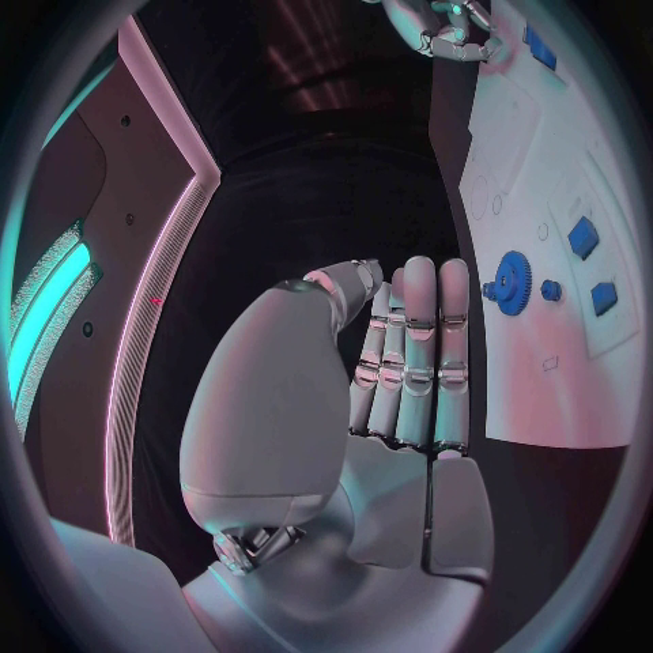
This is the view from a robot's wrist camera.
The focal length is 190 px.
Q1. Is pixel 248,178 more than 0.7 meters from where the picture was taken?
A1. yes

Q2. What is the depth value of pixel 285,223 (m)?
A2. 0.878 meters

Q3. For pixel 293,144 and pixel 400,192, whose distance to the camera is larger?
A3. pixel 293,144

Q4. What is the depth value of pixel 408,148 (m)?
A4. 0.753 meters

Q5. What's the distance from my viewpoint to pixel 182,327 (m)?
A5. 1.005 meters

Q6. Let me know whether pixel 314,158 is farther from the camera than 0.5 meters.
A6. yes

